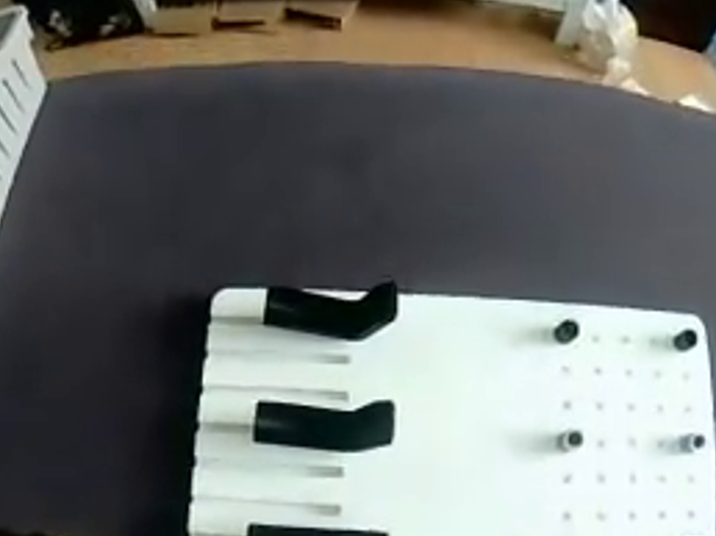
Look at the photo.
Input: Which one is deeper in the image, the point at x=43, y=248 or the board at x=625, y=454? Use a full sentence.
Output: From the camera's viewpoint, the farther of the board at x=625, y=454 and the point at x=43, y=248 is the point at x=43, y=248.
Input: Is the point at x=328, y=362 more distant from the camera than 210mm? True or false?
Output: True
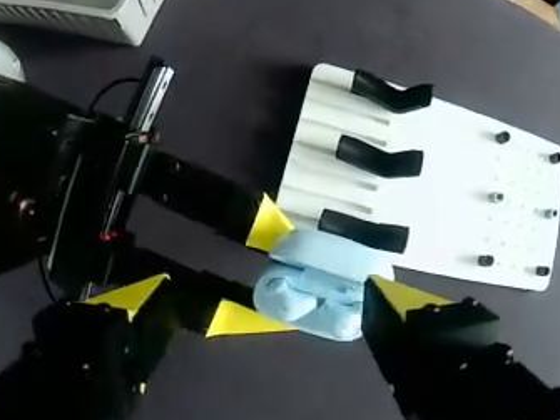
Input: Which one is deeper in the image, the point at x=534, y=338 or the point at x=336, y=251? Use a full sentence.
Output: From the camera's viewpoint, the farther of the point at x=336, y=251 and the point at x=534, y=338 is the point at x=534, y=338.
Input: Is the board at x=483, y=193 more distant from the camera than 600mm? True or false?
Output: False
